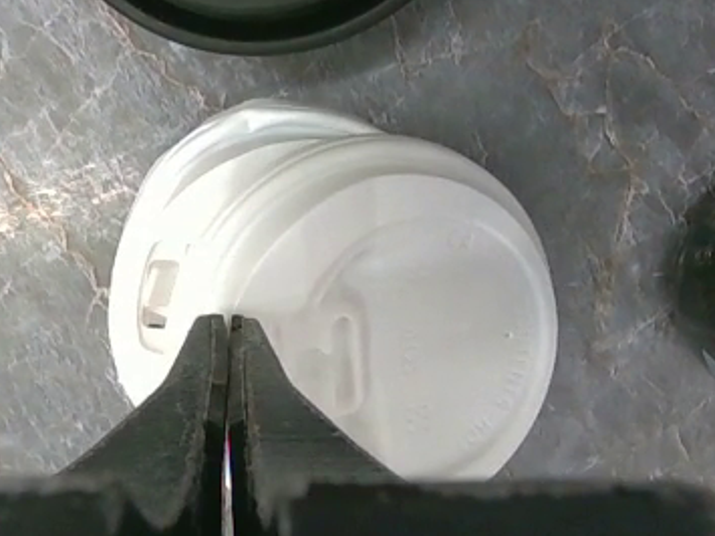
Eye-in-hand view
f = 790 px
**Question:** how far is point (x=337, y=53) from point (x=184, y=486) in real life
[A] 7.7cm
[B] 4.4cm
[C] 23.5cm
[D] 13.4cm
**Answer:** [D] 13.4cm

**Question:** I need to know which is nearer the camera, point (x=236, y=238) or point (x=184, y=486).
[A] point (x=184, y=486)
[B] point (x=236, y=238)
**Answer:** [A] point (x=184, y=486)

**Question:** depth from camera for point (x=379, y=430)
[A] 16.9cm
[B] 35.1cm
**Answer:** [A] 16.9cm

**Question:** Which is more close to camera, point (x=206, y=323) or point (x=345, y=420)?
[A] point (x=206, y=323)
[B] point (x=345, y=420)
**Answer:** [A] point (x=206, y=323)

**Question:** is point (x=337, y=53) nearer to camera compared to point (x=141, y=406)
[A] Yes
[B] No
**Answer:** [B] No

